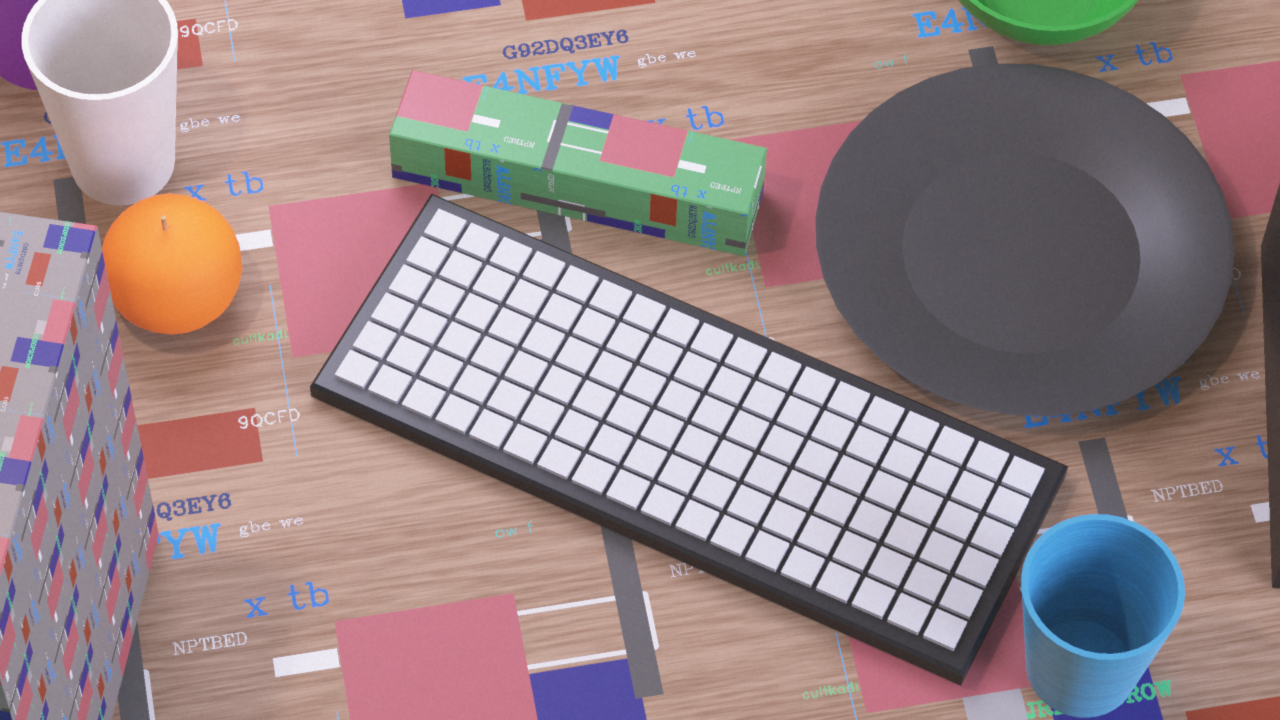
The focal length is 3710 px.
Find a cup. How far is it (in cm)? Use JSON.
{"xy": [107, 59], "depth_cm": 190.9}
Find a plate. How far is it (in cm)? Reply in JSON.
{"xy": [1024, 239], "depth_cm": 191.9}
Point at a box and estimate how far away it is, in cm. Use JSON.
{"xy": [577, 162], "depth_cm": 189.4}
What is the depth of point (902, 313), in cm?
188.8
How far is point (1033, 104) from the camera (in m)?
1.951
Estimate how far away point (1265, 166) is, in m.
1.950
